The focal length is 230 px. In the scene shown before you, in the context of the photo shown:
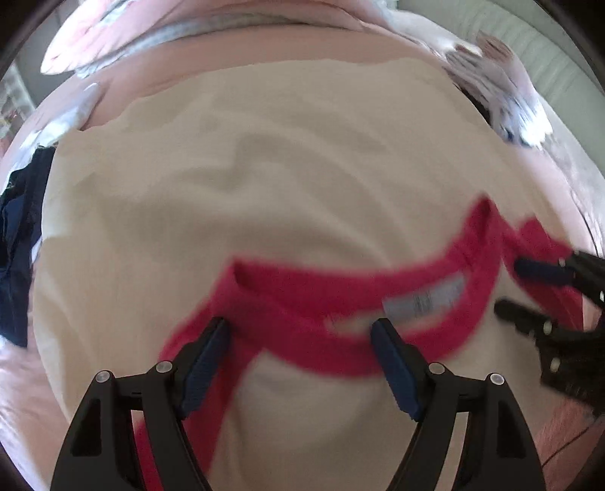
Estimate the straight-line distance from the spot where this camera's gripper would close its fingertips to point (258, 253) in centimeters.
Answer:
4.4

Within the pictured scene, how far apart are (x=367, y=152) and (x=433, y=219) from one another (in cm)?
7.8

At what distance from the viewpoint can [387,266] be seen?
0.142 metres

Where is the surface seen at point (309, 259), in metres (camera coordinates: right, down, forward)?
(0.005, 0.001, 0.136)

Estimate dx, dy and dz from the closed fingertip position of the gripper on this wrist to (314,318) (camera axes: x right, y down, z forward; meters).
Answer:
(0.008, -0.003, -0.011)

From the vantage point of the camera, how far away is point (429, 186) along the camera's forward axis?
6.74 inches

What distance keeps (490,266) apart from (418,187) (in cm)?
8.7

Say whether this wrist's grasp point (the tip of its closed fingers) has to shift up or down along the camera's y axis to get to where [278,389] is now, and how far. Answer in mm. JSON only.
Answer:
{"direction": "down", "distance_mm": 33}

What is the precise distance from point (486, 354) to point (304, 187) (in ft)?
0.588

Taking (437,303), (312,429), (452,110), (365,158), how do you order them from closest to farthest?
(312,429), (437,303), (365,158), (452,110)

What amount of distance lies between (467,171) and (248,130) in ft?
0.721

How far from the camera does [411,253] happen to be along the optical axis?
147mm

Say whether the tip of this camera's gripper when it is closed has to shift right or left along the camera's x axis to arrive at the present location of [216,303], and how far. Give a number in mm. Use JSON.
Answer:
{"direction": "left", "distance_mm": 44}

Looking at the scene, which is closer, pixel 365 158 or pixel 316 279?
pixel 316 279

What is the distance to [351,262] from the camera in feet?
0.459

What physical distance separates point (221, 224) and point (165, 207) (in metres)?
0.046

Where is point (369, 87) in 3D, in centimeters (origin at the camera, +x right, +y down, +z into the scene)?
(8.8, -21.8, 23.0)

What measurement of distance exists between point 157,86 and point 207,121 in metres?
0.223

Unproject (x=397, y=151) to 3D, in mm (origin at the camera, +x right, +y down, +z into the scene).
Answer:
(88, -97, 183)

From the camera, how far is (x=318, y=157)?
0.547 feet

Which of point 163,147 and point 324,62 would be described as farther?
point 324,62

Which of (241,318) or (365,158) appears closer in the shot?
(241,318)

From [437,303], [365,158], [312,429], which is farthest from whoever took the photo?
[365,158]

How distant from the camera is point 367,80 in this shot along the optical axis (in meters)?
0.241

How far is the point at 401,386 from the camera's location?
72 millimetres

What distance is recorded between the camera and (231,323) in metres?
0.113

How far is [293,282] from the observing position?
0.406 ft
